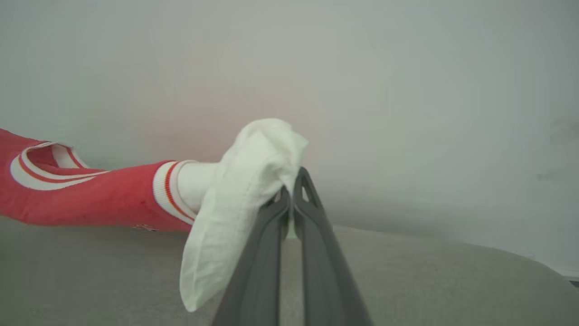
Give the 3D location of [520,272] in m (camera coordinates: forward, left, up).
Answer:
(0.264, -0.299, -0.145)

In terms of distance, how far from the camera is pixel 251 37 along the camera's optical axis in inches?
11.11

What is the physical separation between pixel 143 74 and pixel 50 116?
0.261 metres

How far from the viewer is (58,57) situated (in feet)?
1.076

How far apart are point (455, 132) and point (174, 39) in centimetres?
42.9

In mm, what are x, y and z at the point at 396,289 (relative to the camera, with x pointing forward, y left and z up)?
(236, -118, -141)

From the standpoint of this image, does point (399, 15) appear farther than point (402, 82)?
No

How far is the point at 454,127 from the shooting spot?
1.062 feet

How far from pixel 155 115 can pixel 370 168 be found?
1.267 ft

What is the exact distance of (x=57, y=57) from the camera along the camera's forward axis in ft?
1.077

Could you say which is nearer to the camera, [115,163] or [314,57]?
[314,57]

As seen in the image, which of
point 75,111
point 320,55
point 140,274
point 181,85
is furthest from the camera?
point 75,111

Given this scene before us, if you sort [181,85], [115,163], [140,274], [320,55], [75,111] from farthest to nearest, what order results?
[115,163]
[75,111]
[181,85]
[320,55]
[140,274]

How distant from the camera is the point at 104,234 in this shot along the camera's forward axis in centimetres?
27.7

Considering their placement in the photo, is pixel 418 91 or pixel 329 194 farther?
pixel 329 194

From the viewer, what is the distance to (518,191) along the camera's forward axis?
15.09 inches

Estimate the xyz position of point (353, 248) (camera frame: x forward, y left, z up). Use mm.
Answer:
(278, -82, -112)

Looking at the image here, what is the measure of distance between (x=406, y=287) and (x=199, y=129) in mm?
375

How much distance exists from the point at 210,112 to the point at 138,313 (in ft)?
0.899

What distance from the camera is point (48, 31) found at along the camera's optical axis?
0.302m

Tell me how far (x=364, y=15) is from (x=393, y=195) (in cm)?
32.0

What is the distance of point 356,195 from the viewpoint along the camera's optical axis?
44.3 centimetres

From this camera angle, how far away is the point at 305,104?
1.090 ft
